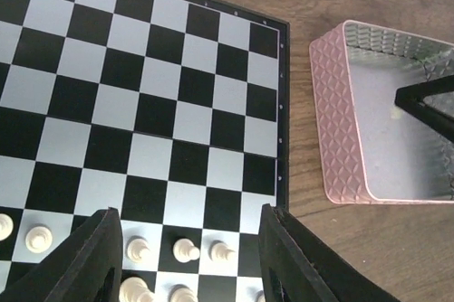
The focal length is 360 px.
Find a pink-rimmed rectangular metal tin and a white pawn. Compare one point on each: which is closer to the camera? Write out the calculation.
Pink-rimmed rectangular metal tin: at (381, 157), depth: about 36.6 cm
White pawn: at (187, 252), depth: about 24.8 cm
Compare the depths: 24.8 < 36.6
Closer: white pawn
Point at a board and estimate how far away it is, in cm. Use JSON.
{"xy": [90, 87], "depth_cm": 26.7}
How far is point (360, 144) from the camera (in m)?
0.30
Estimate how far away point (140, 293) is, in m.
0.23
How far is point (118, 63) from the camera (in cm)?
28.1
